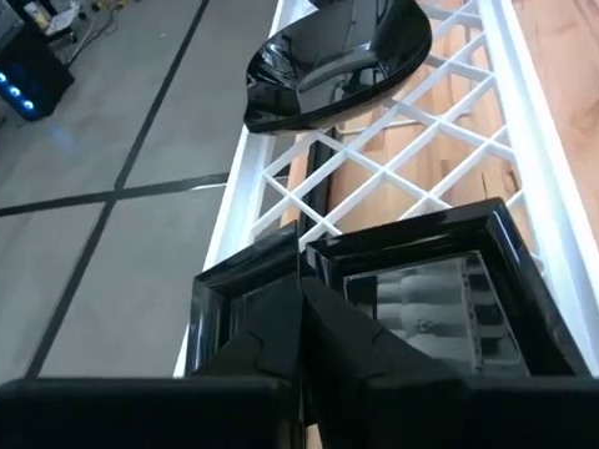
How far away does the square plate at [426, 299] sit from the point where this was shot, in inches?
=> 5.2 in
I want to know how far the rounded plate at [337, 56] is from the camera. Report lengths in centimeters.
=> 20.3 cm
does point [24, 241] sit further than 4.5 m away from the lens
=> no
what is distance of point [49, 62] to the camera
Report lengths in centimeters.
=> 276.1 cm
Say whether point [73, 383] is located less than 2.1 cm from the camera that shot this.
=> no
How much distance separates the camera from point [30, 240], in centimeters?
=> 191.8 cm
